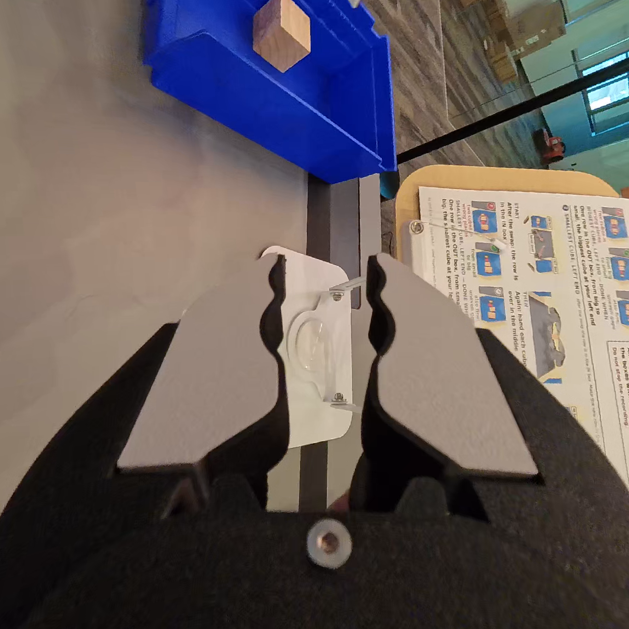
distance camera to the wooden board at (506, 176) - 35 cm
distance camera to the grey table at (28, 181) - 26 cm
distance camera to the wooden cube at (281, 37) - 42 cm
